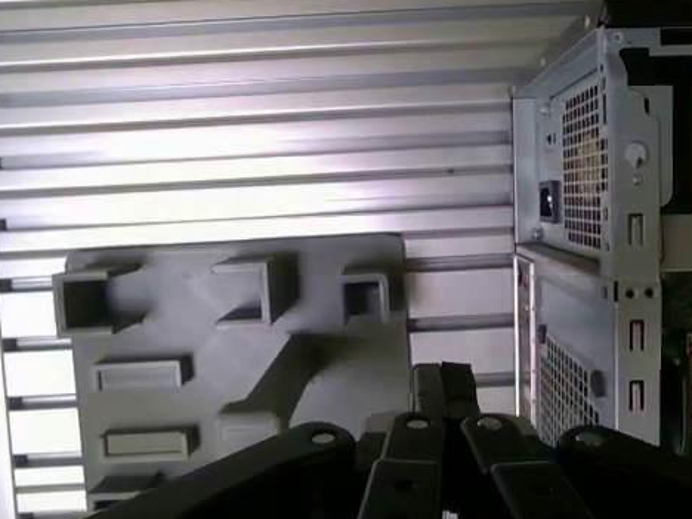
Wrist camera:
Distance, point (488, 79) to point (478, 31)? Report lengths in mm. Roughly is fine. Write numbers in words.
thirty millimetres
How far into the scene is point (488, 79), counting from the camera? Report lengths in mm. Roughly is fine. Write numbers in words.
three hundred fifty-seven millimetres
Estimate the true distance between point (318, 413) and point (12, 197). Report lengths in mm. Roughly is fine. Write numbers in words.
two hundred forty-three millimetres
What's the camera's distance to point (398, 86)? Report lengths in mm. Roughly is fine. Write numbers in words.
three hundred sixty-three millimetres
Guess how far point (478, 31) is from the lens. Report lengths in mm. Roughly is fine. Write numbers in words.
three hundred fifty-four millimetres
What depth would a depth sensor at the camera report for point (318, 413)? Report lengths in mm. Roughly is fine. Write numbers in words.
three hundred eighty-five millimetres
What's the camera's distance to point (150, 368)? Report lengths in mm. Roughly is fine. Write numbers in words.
three hundred eighty-three millimetres
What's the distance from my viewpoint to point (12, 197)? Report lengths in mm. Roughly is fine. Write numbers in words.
three hundred ninety-four millimetres
